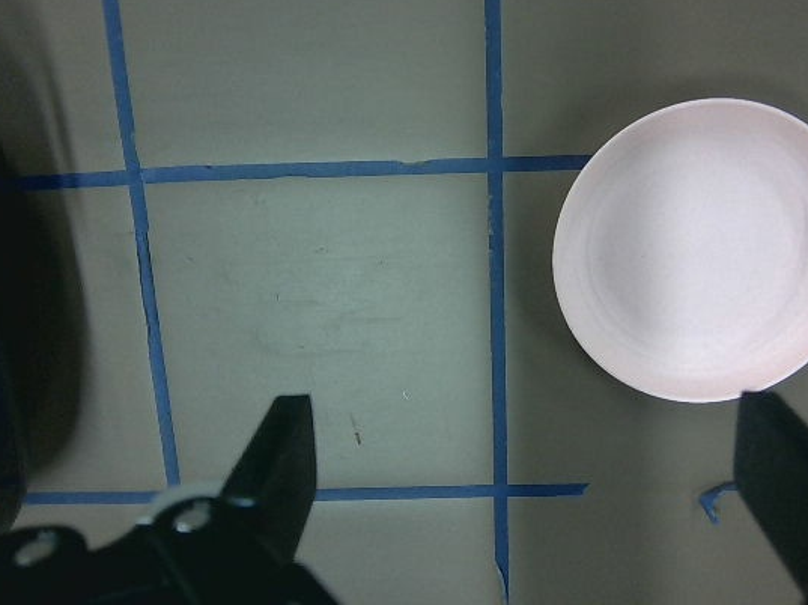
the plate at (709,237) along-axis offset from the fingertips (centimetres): 31.3
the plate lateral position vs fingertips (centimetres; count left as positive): -13.8
